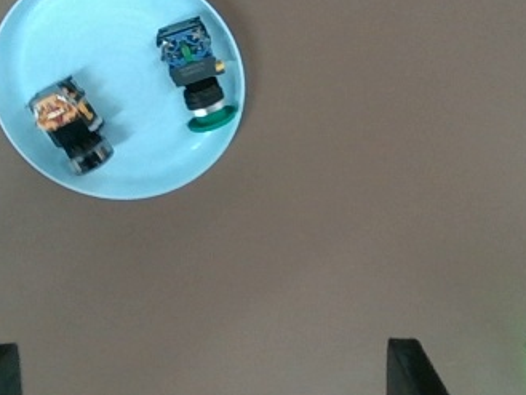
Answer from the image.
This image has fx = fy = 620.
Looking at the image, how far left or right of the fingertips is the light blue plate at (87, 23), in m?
left: 0.105

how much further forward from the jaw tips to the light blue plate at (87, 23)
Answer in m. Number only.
0.293

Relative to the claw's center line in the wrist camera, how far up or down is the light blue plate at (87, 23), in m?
up: 0.106

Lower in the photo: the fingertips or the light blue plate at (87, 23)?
the fingertips

